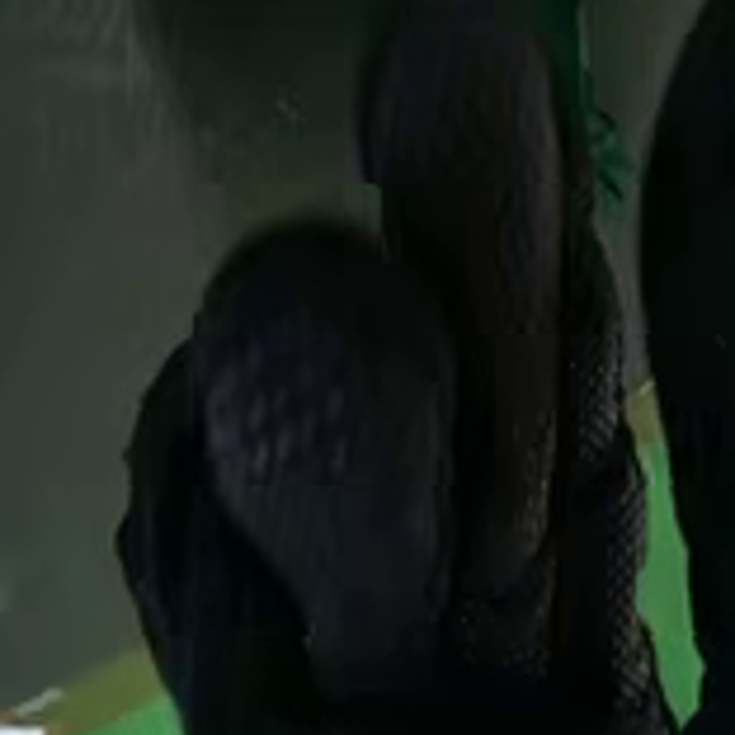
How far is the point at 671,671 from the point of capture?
3.623 feet

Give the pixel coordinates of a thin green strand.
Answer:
[577, 21]

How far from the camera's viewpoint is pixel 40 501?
189 millimetres

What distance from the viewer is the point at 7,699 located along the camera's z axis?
12.23 inches

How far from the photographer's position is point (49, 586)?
0.234 meters

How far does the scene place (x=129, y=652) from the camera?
0.340 m

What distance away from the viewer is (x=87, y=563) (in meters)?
0.232
